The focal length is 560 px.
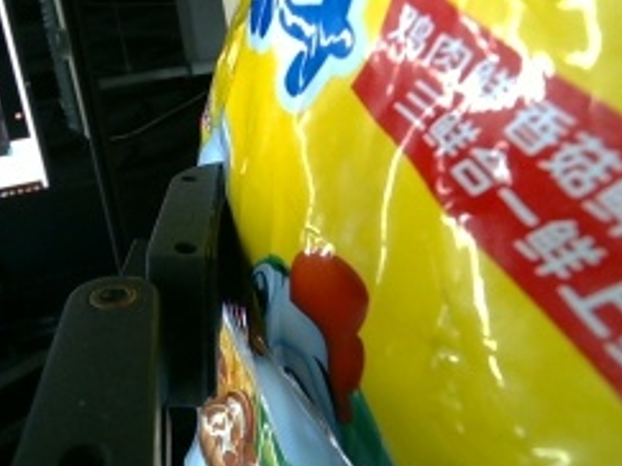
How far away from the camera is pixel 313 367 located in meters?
0.079

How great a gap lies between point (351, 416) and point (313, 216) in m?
0.027

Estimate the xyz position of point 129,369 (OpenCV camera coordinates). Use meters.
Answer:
(-0.023, 0.017, 0.068)

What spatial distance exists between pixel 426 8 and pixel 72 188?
1.725 metres

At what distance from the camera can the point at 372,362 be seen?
2.76 inches

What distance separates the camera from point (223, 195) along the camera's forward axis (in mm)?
108

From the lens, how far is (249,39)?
0.303 feet

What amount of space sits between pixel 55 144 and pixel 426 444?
1.727 metres

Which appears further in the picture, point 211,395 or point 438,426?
point 211,395

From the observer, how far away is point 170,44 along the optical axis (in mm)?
1647

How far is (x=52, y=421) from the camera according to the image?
0.059 m

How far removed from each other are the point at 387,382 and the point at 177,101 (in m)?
1.906

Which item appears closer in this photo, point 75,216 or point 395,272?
point 395,272

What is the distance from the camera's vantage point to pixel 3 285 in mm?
1696

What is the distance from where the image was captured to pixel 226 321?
0.345 ft

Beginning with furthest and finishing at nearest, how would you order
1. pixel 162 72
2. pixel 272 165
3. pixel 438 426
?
pixel 162 72 → pixel 272 165 → pixel 438 426

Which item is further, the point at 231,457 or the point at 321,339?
the point at 231,457

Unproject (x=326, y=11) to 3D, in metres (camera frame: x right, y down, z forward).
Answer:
(0.002, -0.030, 0.075)

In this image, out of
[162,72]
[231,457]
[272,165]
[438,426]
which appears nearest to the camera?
[438,426]

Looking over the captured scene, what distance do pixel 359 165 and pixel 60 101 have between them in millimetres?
1733

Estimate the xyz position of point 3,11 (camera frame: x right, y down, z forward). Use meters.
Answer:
(-0.834, -0.603, 1.407)

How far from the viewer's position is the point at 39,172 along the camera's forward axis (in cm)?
153.3
